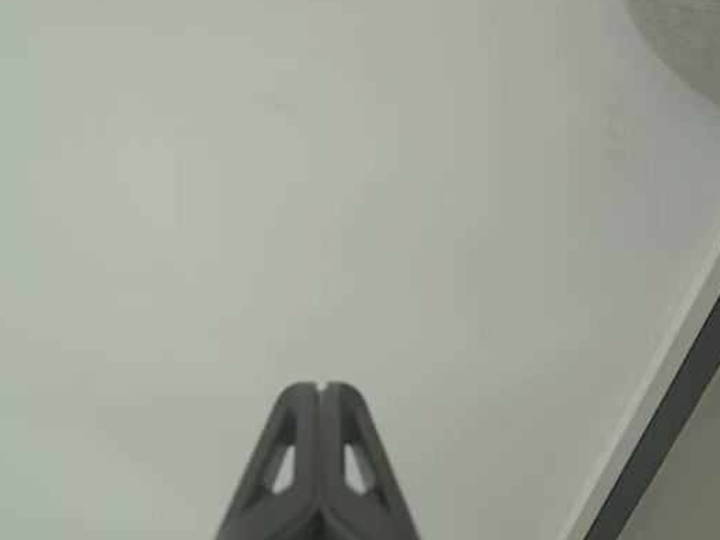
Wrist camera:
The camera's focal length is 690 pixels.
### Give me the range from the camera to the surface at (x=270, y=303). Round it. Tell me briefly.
Relative to the camera, the surface at (x=270, y=303) sits at a depth of 61 cm.

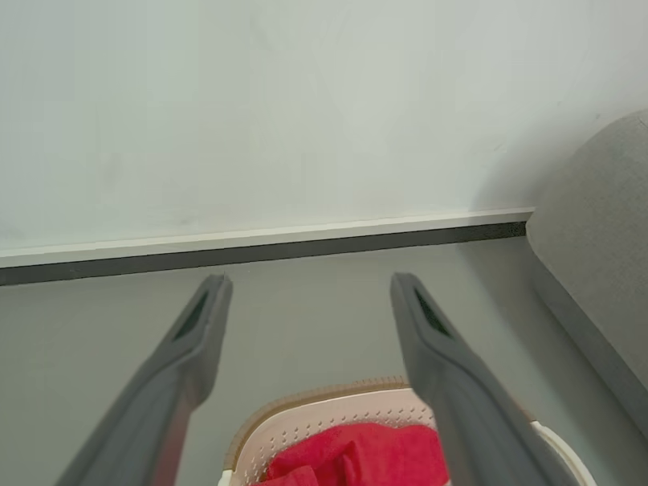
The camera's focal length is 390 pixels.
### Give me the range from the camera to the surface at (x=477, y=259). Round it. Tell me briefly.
Relative to the camera, the surface at (x=477, y=259) sits at a depth of 77 cm.

